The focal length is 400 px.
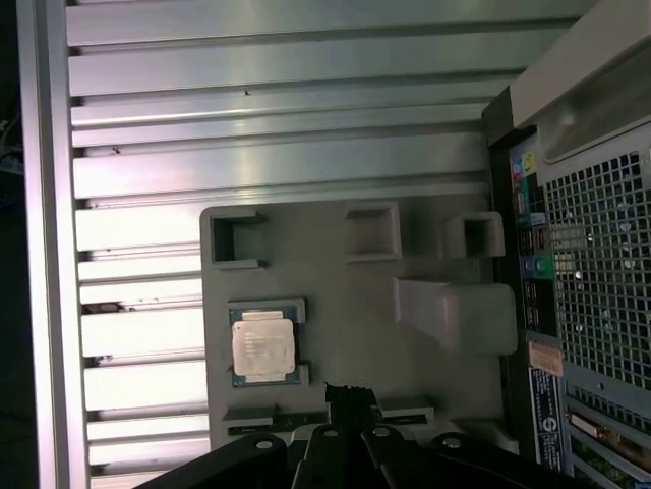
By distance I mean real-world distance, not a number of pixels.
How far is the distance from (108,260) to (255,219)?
0.399ft

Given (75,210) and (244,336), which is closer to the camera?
(244,336)

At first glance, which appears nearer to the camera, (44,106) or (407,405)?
(407,405)

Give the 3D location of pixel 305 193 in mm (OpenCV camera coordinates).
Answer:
(-14, -44, 308)

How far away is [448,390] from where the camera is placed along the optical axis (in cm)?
29.8

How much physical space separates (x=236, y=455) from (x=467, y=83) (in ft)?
1.01

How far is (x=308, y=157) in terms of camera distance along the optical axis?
30.8 cm

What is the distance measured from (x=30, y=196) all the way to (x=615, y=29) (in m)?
0.37

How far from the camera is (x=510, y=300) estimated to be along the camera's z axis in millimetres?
162

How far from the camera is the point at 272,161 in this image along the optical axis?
30.8 cm

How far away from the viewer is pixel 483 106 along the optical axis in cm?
31.1

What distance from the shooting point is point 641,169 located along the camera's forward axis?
178 millimetres

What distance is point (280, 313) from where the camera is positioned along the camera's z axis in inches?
11.18

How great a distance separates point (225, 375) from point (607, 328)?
240 millimetres

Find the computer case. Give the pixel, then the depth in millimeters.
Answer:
[595,256], 213 millimeters

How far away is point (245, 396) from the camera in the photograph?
0.961 feet

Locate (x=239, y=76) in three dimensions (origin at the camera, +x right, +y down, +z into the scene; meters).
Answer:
(-0.065, -0.134, 0.310)

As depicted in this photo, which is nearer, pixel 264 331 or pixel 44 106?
pixel 264 331

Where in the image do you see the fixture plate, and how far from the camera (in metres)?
(346, 295), 0.298 metres
